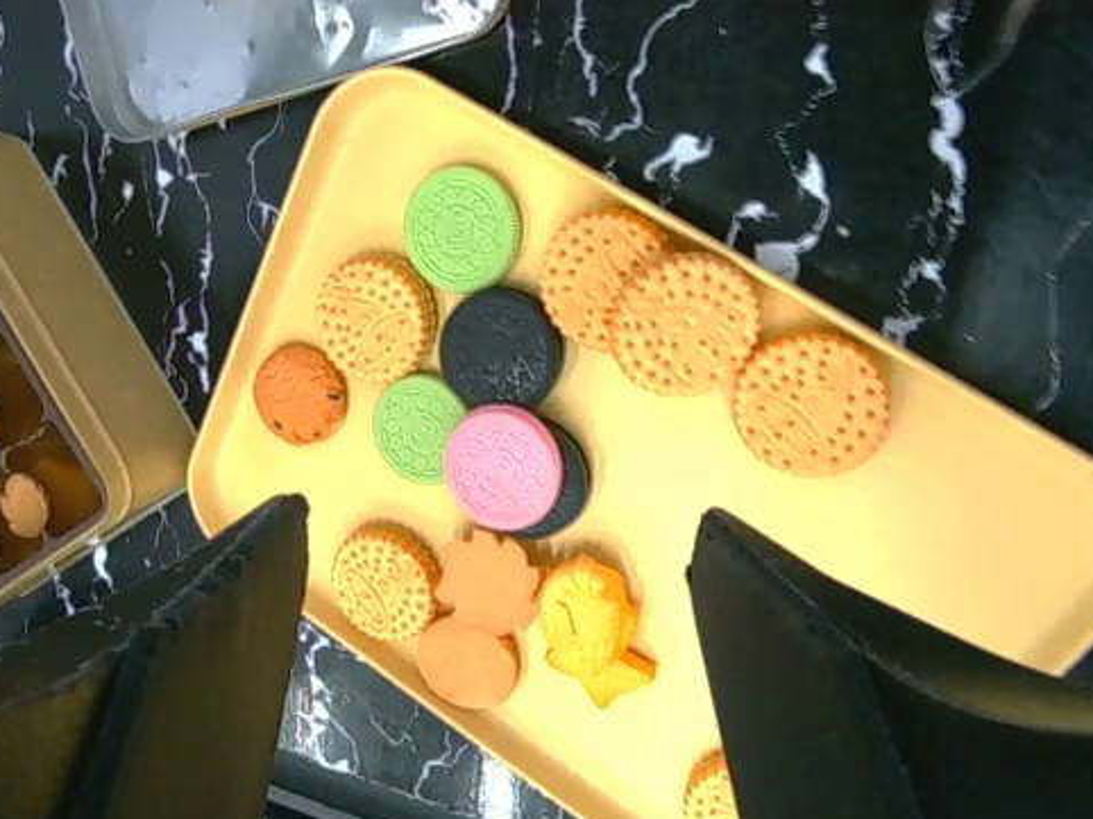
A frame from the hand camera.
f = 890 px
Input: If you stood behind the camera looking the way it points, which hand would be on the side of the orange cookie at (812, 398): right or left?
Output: Right
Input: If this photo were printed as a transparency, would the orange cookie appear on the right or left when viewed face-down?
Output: Left
